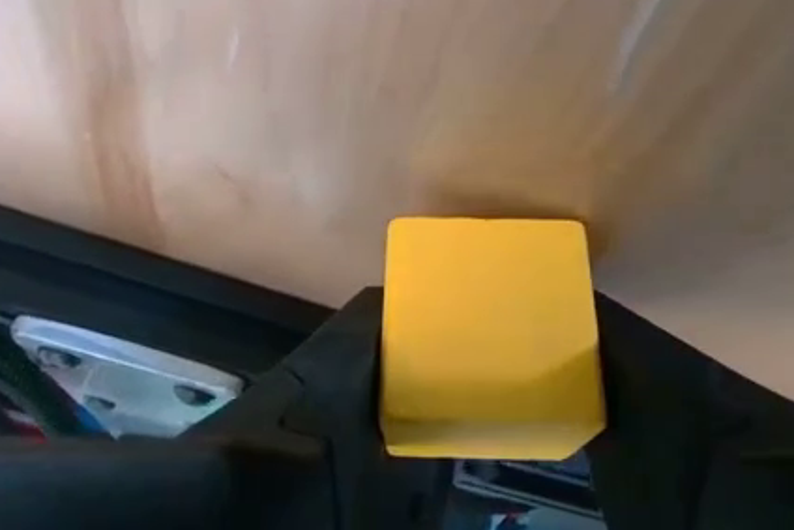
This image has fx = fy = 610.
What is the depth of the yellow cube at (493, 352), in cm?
8.5
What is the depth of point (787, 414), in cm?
6.2
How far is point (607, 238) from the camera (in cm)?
9.3
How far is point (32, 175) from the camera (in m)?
0.113
